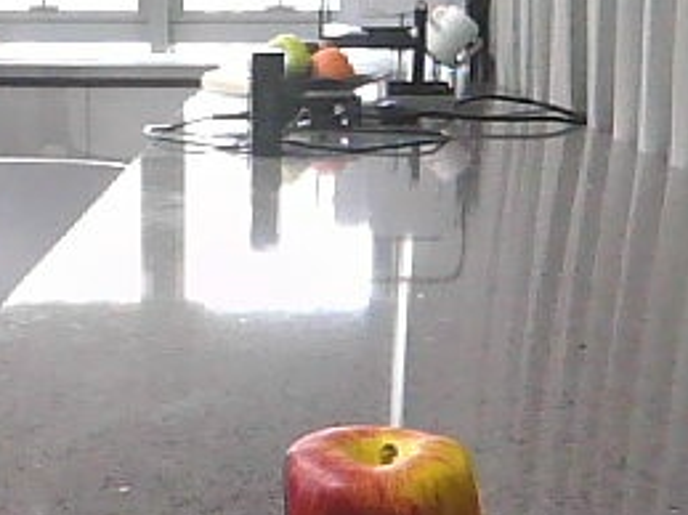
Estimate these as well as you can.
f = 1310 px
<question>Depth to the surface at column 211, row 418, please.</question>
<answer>The depth is 62.9 centimeters.</answer>
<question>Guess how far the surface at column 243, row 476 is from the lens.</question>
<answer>About 55.5 centimeters from the camera.</answer>
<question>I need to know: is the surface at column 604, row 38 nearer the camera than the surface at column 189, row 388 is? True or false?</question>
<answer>False</answer>
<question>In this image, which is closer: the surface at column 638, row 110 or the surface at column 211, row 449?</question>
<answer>The surface at column 211, row 449 is closer.</answer>
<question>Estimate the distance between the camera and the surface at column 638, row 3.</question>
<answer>The depth is 197.2 centimeters.</answer>
